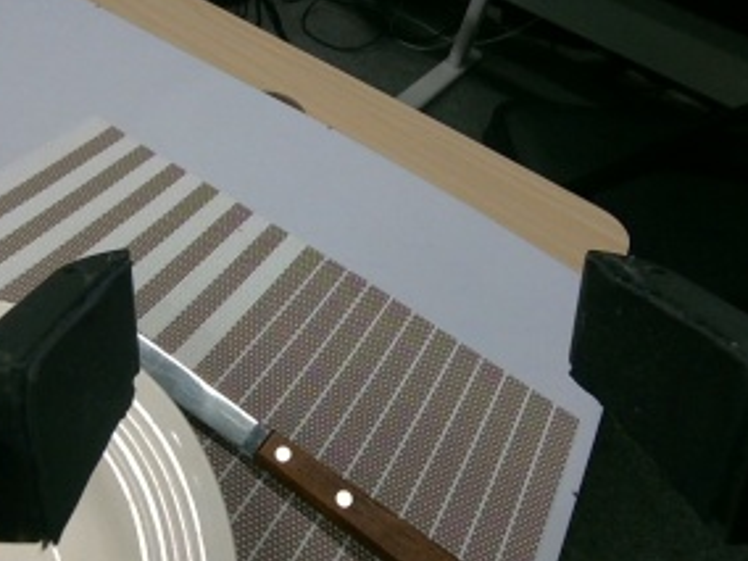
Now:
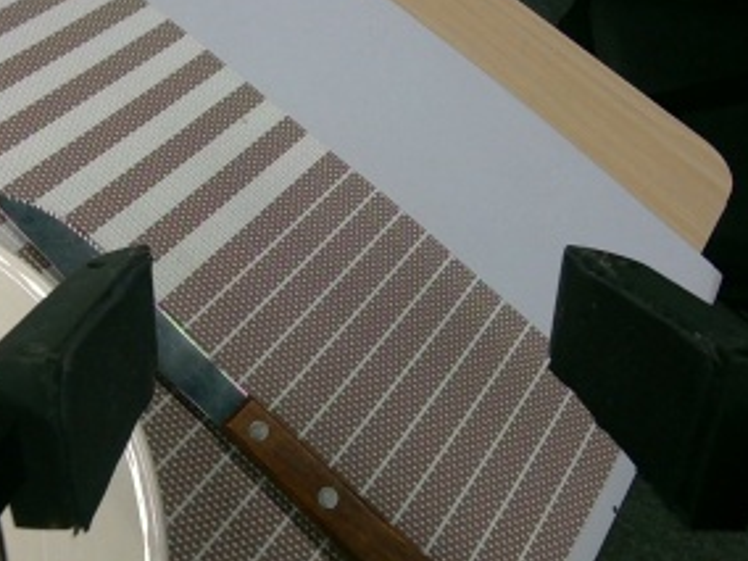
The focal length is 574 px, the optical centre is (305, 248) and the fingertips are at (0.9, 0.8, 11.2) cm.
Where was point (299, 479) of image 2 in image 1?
[321, 487]
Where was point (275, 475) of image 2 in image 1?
[301, 487]
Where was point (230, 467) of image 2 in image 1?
[263, 489]
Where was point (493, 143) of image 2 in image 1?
[433, 227]
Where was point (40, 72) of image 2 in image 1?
[80, 211]
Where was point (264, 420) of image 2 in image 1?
[286, 445]
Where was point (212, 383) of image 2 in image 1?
[241, 425]
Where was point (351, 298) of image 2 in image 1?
[340, 352]
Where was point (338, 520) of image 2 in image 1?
[355, 515]
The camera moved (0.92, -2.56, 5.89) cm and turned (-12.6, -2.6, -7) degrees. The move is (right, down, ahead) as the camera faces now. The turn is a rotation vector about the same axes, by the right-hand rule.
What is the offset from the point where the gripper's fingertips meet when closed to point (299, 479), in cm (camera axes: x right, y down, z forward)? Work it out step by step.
In image 1: (321, 487)
Lens distortion: small
Corrected for the turn = (321, 487) rotated by (12.6, 2.6, 7) degrees = (325, 351)
Parallax in y = 351 - 479 = -128 px
Pixels from centre = 351 - 248 = 103 px
Depth = (focal length × move down - pixels from centre × move ahead) / parallax = (574 × (-2.56) - 103 × 5.89) / (-128) = (-1469.44 - 606.67) / (-128) = -2076.11 / (-128) = 16.2 cm
Right of the camera = (x - centre x) × depth / focal length = (299 - 305) × 16.2 / 574 = -0.2 cm
Down from the camera = (y - centre y) × depth / focal length = (479 - 248) × 16.2 / 574 = 6.5 cm
Offset = (right, down, depth) - fingertips = (-0.2, 6.5, 16.2) - (0.9, 0.8, 11.2) = (-1.1, 5.7, 5.0) cm
Between the fingers? no
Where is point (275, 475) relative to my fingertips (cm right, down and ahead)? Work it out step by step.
In image 1: (301, 487)
Lens distortion: small
Corrected for the turn = (301, 487) rotated by (12.6, 2.6, 7) degrees = (307, 349)
Parallax in y = 349 - 475 = -126 px
Pixels from centre = 349 - 248 = 101 px
Depth = (focal length × move down - pixels from centre × move ahead) / parallax = (574 × (-2.56) - 101 × 5.89) / (-126) = (-1469.44 - 594.89) / (-126) = -2064.33 / (-126) = 16.4 cm
Right of the camera = (x - centre x) × depth / focal length = (275 - 305) × 16.4 / 574 = -0.9 cm
Down from the camera = (y - centre y) × depth / focal length = (475 - 248) × 16.4 / 574 = 6.5 cm
Offset = (right, down, depth) - fingertips = (-0.9, 6.5, 16.4) - (0.9, 0.8, 11.2) = (-1.8, 5.7, 5.2) cm
Between the fingers? no
